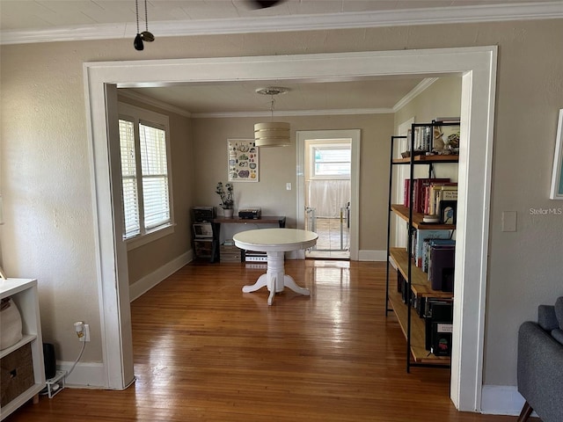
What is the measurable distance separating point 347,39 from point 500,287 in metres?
1.65

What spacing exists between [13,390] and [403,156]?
297 cm

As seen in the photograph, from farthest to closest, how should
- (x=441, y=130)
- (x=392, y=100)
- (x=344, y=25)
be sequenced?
(x=392, y=100) > (x=441, y=130) > (x=344, y=25)

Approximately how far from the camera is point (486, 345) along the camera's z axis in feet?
7.01

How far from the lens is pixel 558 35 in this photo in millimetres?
1909

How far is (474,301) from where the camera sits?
2.09 m

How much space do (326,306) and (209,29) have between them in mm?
2815

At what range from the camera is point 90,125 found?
222 centimetres

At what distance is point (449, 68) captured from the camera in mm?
1961

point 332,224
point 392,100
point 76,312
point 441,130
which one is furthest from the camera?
point 332,224

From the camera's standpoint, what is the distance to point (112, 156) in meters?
2.26

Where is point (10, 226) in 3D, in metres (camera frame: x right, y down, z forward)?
(-1.77, 0.10, 2.39)

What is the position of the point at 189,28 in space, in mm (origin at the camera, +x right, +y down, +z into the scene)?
(-525, -1042, 2088)

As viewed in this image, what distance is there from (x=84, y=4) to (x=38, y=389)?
2265 millimetres

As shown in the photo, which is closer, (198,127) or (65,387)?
(65,387)

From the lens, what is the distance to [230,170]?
19.2ft

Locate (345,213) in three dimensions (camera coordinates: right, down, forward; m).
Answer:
(1.33, 0.05, 7.64)

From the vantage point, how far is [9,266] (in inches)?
95.3

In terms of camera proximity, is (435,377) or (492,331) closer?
(492,331)

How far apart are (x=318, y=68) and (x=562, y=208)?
155 cm

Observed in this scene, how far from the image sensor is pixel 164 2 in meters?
1.85

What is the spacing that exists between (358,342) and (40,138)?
2.76 metres

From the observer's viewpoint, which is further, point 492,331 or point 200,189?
point 200,189
